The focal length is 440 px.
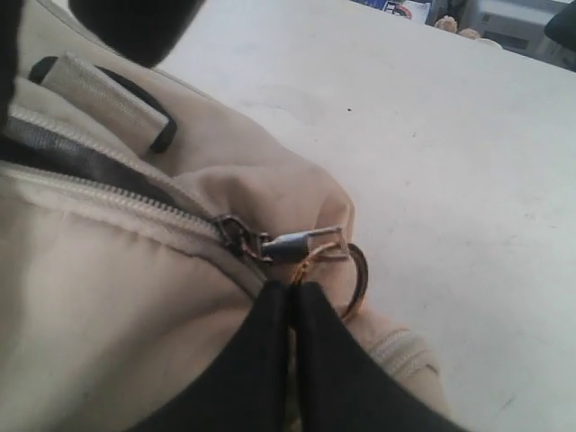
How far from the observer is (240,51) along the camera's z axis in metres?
0.406

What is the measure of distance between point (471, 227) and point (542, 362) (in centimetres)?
8.7

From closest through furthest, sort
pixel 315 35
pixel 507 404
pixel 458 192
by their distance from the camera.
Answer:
pixel 507 404 → pixel 458 192 → pixel 315 35

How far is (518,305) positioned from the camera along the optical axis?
25.2 cm

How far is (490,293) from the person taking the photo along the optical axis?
0.841ft

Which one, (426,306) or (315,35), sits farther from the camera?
(315,35)

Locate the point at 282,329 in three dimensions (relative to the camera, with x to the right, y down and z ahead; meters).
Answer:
(-0.001, 0.028, 0.093)

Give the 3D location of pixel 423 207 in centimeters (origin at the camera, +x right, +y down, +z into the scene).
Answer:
(9.1, 0.7, 29.6)

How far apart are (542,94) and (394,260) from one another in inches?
8.68

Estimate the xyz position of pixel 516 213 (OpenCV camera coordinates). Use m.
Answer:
(0.151, 0.012, 0.294)

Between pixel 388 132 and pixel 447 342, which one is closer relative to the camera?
pixel 447 342

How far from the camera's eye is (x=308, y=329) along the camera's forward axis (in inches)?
3.59

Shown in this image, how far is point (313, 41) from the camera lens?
1.379 feet

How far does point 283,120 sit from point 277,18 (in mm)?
153

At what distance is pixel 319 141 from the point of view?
1.096ft

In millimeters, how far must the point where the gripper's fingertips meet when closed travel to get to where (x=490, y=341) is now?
166

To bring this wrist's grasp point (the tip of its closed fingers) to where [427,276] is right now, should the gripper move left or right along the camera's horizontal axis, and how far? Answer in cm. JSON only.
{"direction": "right", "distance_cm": 8.1}

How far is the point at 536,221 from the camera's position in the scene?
290 mm

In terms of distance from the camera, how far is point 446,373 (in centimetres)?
22.7

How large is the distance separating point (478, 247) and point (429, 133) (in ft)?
0.343

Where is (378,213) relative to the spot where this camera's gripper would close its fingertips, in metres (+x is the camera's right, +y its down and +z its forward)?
(0.059, -0.020, 0.172)

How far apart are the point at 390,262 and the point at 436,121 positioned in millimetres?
141

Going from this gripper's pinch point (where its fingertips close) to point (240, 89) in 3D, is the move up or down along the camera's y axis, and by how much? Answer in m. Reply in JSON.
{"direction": "up", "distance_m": 0.121}

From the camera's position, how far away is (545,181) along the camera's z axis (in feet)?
1.026

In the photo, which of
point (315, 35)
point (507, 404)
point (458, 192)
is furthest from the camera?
point (315, 35)
